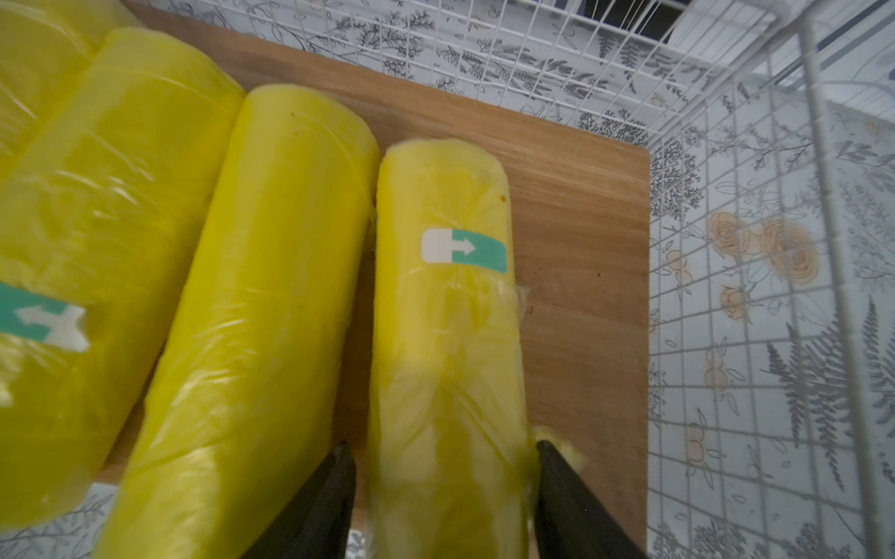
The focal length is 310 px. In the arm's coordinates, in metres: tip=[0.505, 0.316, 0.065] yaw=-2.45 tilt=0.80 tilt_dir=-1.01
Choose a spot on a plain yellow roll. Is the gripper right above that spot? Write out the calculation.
Plain yellow roll: at (452, 459)
Where the gripper would land: (445, 458)
Error right in the picture ≈ -0.002 m
Error up in the picture ≈ 0.003 m
Picture right, in the arm's axes = (cos(yaw), sin(yaw)) = (cos(-2.45), sin(-2.45)) = (-0.770, -0.638)
Picture up, in the arm's axes = (-sin(yaw), cos(yaw)) = (0.638, -0.770)
Move = error right × picture right + error up × picture up = -0.002 × (-0.770, -0.638) + 0.003 × (0.638, -0.770) = (0.003, -0.001) m
Target = tip + move = (0.505, 0.316) + (0.003, -0.001) = (0.508, 0.315) m
Length of the move = √(0.003² + (-0.001)²) = 0.003 m
Lined up (within 0.02 m)? 0.003 < 0.02, so yes
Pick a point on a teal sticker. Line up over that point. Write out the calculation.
Teal sticker: at (449, 245)
Where the gripper would land: (445, 458)
Error right in the picture ≈ -0.002 m
Error up in the picture ≈ 0.055 m
Picture right, in the arm's axes = (cos(yaw), sin(yaw)) = (cos(-2.45), sin(-2.45)) = (-0.770, -0.638)
Picture up, in the arm's axes = (-sin(yaw), cos(yaw)) = (0.638, -0.770)
Move = error right × picture right + error up × picture up = -0.002 × (-0.770, -0.638) + 0.055 × (0.638, -0.770) = (0.037, -0.041) m
Target = tip + move = (0.505, 0.316) + (0.037, -0.041) = (0.542, 0.275) m
Length of the move = √(0.037² + (-0.041)²) = 0.055 m
Lined up before moving (within 0.02 m)? 0.055 ≥ 0.02, so no
